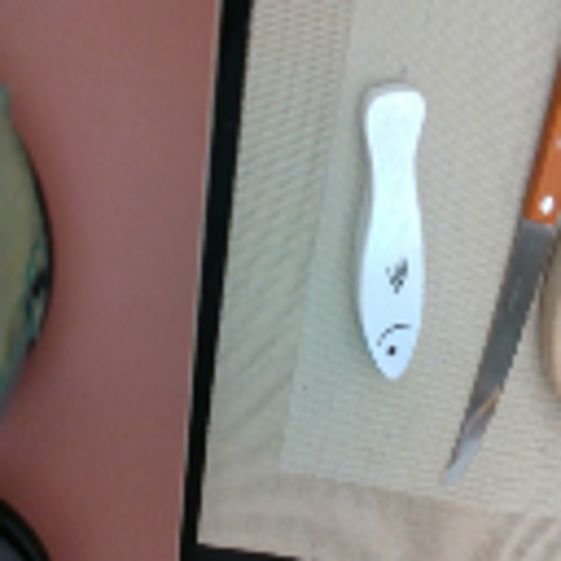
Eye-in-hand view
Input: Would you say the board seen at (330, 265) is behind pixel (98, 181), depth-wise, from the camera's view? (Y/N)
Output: Y
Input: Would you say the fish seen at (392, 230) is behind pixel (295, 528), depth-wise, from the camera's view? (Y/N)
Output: N
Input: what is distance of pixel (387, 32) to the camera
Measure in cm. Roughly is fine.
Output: 25cm
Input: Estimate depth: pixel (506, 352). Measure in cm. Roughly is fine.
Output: 29cm
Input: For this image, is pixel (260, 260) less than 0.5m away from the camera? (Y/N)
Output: Y
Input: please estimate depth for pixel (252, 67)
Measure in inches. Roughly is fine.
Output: 10in
